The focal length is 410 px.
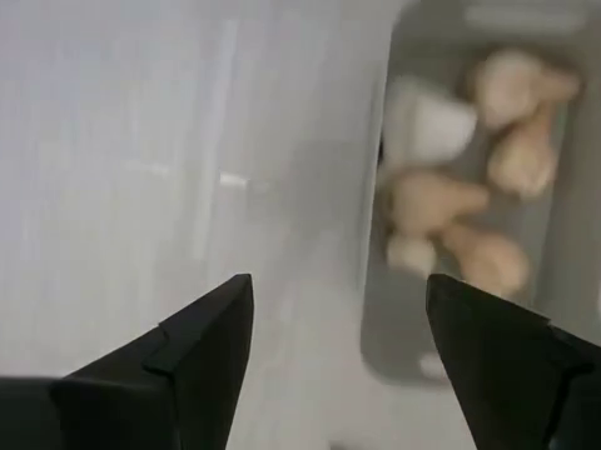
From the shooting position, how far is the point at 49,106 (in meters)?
0.271

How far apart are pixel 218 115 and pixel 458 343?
0.224 metres

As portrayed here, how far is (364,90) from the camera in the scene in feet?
0.871

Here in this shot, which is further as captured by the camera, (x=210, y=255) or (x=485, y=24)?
(x=210, y=255)

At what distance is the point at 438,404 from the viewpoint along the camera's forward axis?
0.299 m

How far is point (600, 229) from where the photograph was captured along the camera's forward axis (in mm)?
226

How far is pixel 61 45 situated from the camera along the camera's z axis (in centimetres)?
26.5

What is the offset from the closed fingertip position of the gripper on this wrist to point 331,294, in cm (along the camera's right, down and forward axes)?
(1.1, 2.9, 17.8)

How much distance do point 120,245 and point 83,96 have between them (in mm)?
103

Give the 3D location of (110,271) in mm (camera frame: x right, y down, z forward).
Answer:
(-135, 34, 288)

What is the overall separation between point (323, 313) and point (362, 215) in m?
0.075

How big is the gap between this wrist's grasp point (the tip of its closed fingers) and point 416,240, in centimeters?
14.6

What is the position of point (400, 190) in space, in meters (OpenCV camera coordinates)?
(0.058, -0.020, 0.237)

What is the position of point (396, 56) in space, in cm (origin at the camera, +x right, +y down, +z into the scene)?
(6.1, -10.7, 25.9)

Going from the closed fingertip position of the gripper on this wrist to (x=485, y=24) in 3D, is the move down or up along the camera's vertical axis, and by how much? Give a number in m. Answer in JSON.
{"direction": "up", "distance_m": 0.123}

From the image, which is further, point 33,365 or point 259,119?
point 33,365

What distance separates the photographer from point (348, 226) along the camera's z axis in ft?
0.918

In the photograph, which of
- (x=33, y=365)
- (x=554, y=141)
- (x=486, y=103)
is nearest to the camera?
(x=486, y=103)

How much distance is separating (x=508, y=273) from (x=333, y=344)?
12.8cm

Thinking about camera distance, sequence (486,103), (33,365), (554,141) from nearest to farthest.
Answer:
(486,103)
(554,141)
(33,365)

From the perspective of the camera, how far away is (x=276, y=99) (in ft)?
0.878

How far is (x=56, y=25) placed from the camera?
10.35 inches

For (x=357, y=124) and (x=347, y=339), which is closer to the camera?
(x=357, y=124)

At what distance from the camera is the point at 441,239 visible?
0.861ft

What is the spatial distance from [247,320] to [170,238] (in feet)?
0.663

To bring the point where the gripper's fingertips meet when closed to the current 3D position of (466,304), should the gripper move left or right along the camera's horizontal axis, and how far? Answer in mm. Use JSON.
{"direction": "right", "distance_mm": 24}

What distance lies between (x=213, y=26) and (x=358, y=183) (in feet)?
0.453
